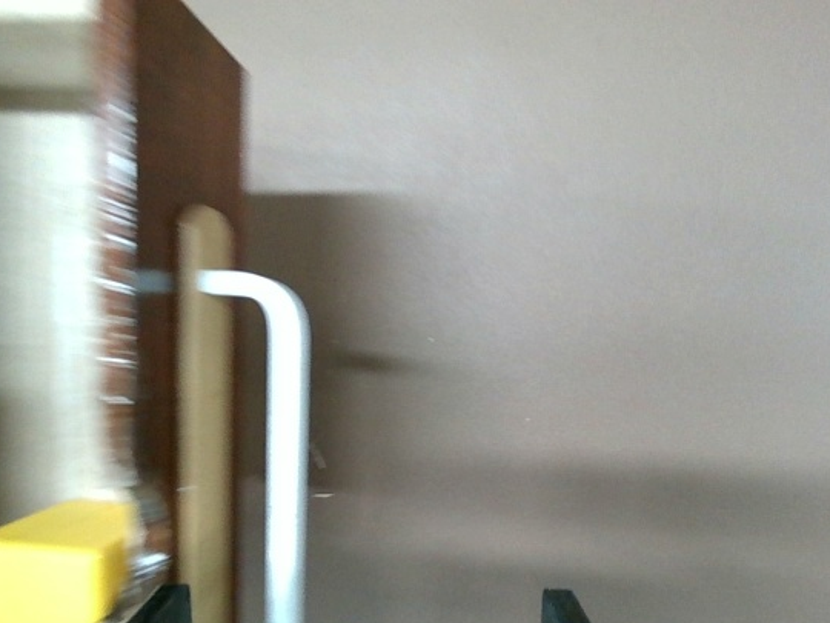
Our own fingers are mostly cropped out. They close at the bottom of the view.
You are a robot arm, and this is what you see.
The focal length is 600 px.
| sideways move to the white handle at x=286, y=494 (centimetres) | left 2.9 |
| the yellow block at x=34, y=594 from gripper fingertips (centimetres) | 11.4 |
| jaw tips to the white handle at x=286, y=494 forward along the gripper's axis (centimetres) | 3.3 |
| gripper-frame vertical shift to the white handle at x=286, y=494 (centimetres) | up 2.1 |
